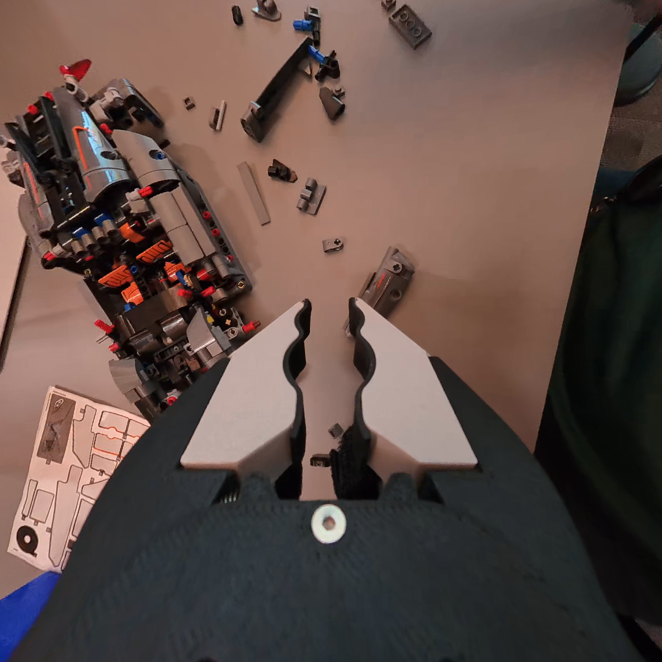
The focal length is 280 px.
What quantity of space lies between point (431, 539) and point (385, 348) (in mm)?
58

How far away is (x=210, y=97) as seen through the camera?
230 mm

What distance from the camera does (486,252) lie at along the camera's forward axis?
20.1cm

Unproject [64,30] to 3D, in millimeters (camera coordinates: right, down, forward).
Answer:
(-237, -268, 248)

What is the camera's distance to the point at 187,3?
0.234 meters

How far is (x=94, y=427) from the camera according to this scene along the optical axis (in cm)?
23.1

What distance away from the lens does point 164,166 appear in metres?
0.187

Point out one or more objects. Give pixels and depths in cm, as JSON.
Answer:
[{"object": "dark grey plate", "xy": [410, 26], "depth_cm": 20.9}, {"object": "sticker sheet", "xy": [68, 476], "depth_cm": 23.5}, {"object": "partly built lego car", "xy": [121, 236], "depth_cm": 18.2}, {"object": "long black beam", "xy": [276, 89], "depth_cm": 21.2}, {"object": "flat grey tile", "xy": [253, 192], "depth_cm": 21.7}, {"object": "worktop", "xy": [465, 179], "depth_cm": 20.4}]

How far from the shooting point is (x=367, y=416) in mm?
73

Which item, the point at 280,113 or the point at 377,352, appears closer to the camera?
the point at 377,352

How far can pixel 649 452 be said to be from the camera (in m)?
0.151

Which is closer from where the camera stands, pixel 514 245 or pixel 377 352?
pixel 377 352

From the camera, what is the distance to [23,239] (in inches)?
9.59

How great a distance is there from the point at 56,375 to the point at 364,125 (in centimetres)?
32.9

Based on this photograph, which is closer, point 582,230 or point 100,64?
point 582,230

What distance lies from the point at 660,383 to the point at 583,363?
4.2 centimetres

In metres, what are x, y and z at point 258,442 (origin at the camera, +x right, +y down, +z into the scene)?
(-0.017, 0.027, 0.067)

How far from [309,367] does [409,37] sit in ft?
0.854
